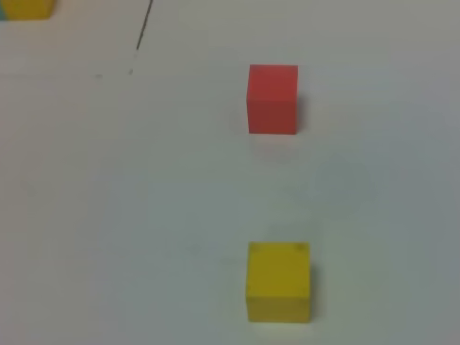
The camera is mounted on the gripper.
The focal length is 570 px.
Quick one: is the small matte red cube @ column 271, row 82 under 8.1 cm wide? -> Yes.
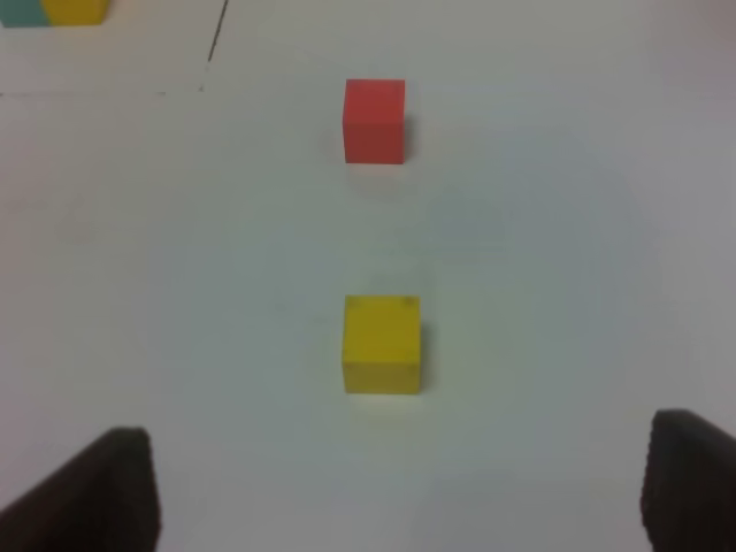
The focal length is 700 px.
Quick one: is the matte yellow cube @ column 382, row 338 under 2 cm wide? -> No.
